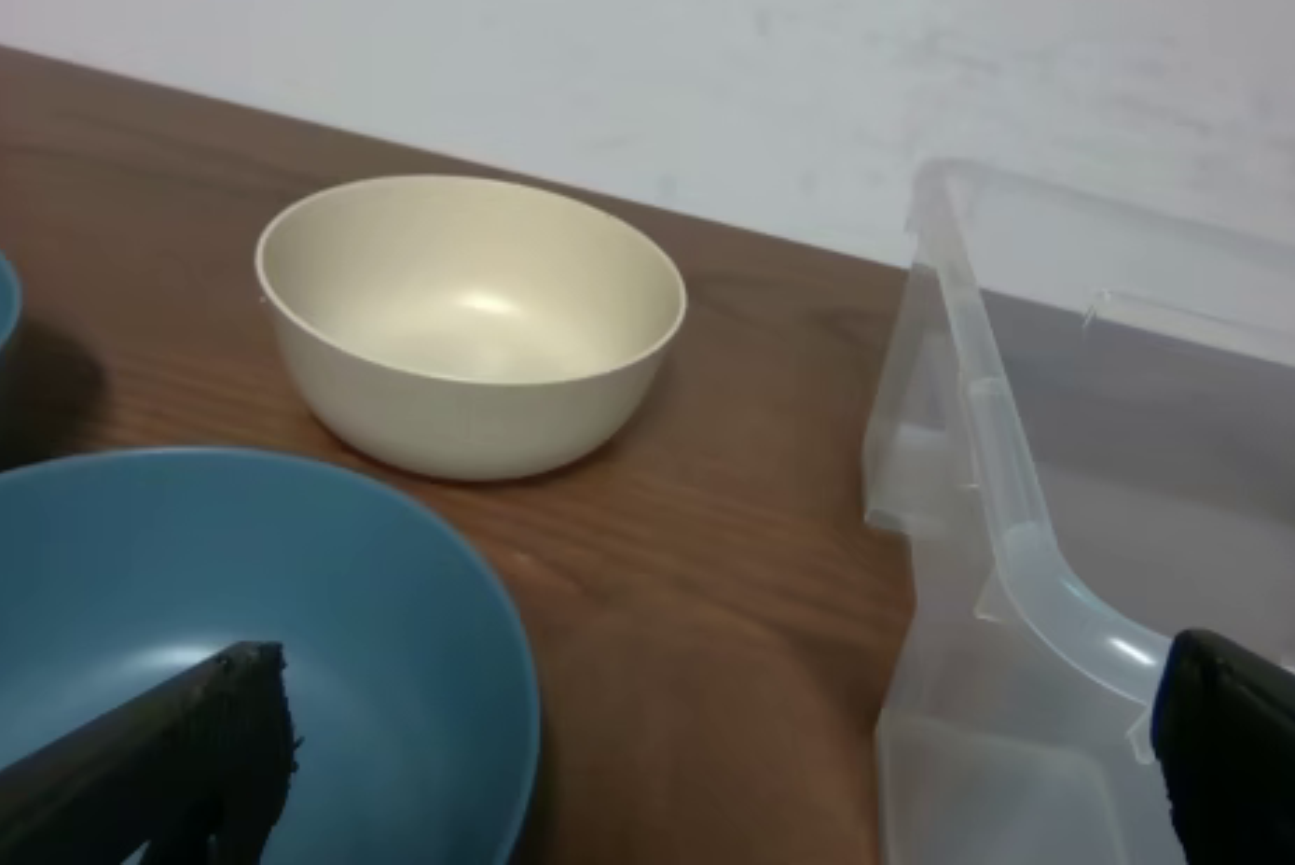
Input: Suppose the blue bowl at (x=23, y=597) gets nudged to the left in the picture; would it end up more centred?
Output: no
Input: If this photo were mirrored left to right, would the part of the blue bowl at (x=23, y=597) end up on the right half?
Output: yes
